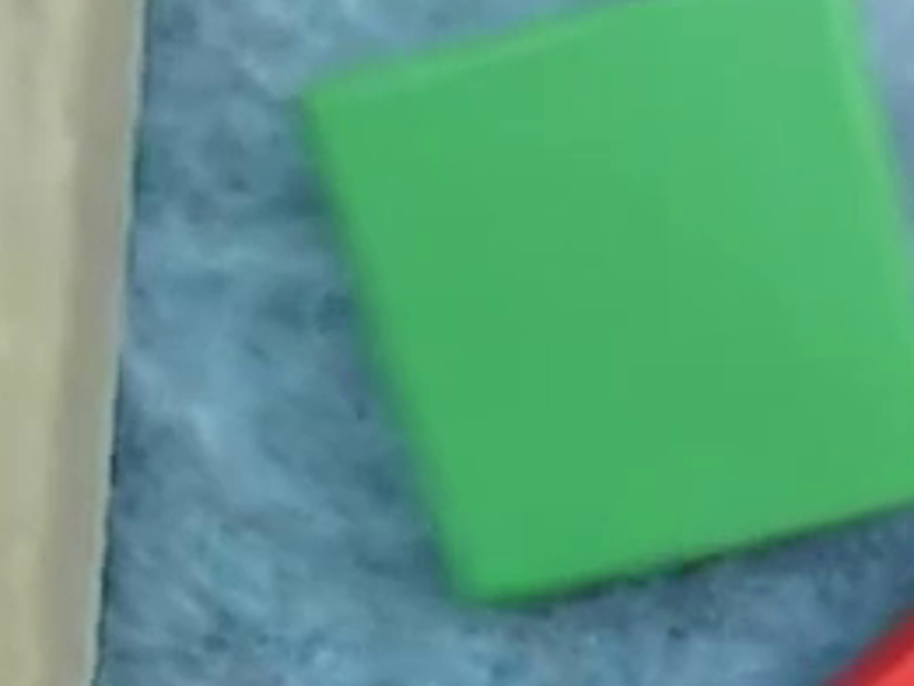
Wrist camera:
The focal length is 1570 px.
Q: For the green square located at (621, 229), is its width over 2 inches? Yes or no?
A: no
